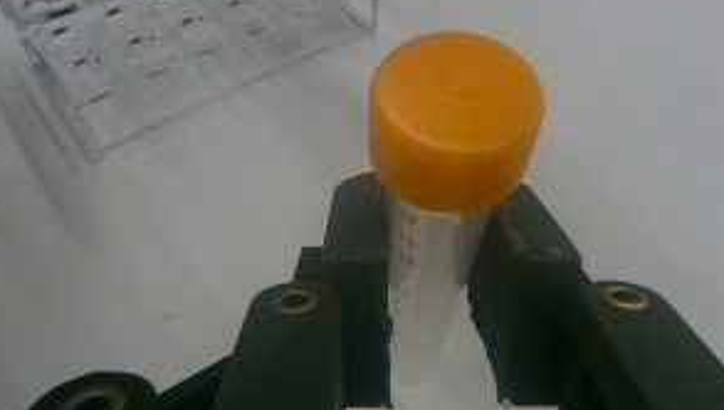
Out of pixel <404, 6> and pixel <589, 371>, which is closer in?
Pixel <589, 371>.
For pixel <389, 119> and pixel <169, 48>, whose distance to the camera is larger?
Pixel <169, 48>.
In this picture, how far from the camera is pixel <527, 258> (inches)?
3.0 inches.
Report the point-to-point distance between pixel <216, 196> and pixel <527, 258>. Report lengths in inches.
6.7 inches.
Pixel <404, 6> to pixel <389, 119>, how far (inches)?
10.1 inches.
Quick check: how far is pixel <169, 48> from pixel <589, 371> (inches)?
8.3 inches.
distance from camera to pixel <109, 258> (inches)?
8.2 inches.
